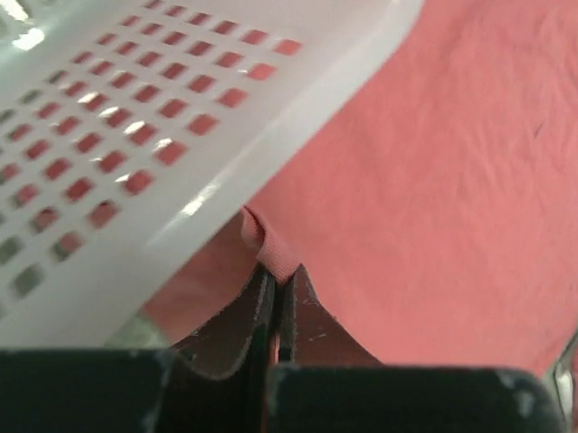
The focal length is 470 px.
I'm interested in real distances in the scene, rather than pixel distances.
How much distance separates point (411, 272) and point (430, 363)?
4.13 inches

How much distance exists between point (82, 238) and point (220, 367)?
2.22 inches

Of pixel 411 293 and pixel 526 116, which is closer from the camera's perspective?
pixel 411 293

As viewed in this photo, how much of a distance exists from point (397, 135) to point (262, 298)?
19.8cm

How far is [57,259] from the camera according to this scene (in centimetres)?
10.8

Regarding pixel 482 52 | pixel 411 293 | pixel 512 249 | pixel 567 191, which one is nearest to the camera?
pixel 482 52

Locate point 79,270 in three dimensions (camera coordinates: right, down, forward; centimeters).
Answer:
(-4.5, 1.2, 10.2)

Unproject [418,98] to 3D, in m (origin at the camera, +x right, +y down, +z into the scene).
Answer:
(0.080, -0.072, 0.282)

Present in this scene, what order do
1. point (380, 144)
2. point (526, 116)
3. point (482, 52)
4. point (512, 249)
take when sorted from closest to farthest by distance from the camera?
point (380, 144) < point (482, 52) < point (526, 116) < point (512, 249)

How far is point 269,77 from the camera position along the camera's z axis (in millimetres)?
118

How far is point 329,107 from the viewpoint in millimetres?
116

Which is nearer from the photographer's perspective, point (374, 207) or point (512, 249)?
point (374, 207)

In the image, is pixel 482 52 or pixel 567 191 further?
pixel 567 191

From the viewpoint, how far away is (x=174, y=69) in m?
0.134

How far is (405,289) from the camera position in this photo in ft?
1.106

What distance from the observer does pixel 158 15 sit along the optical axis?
0.152 meters

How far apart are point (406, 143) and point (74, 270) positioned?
0.227 metres

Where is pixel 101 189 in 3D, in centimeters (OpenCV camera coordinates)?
(-4.6, -0.7, 11.4)

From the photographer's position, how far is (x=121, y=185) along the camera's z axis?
0.114m

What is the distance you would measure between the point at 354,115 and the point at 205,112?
0.151m

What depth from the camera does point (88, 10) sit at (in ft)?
0.529

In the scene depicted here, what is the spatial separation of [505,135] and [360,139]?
159mm

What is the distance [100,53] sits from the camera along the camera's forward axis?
15.0 cm
